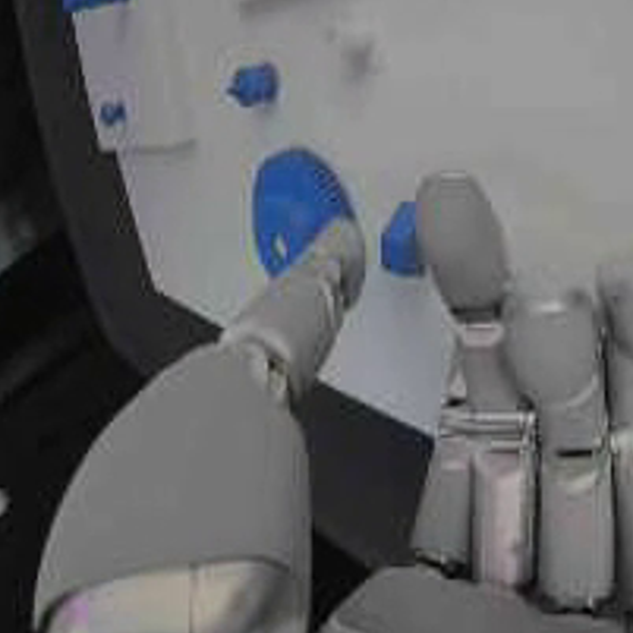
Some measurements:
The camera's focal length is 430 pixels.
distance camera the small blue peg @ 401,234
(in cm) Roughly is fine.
13 cm from the camera.
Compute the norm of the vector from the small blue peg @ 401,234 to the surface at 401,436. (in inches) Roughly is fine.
~4 in
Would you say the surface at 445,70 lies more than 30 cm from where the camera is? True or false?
False
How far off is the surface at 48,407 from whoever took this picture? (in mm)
Looks like 1031 mm.
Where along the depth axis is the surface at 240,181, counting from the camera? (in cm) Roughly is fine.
Depth: 22 cm.
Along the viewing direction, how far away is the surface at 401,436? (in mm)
I'd say 214 mm.
